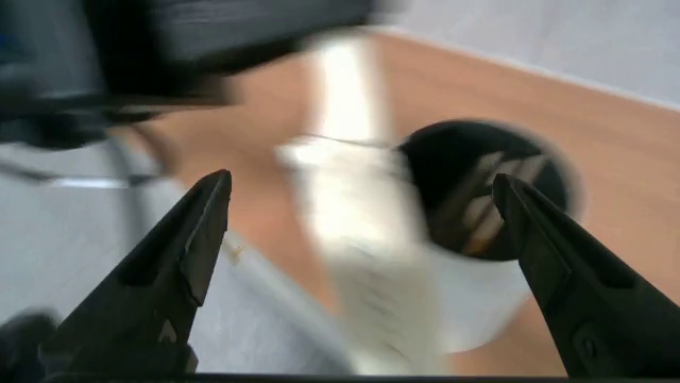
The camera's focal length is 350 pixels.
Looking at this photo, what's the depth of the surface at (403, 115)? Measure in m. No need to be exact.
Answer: 0.67 m
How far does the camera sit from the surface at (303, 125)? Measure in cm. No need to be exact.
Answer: 70 cm
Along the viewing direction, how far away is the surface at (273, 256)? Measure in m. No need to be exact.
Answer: 0.50 m
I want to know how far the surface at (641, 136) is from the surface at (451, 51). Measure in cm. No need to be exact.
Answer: 38 cm
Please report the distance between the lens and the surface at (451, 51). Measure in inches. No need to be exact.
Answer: 29 in
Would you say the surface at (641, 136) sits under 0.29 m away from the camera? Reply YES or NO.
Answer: NO
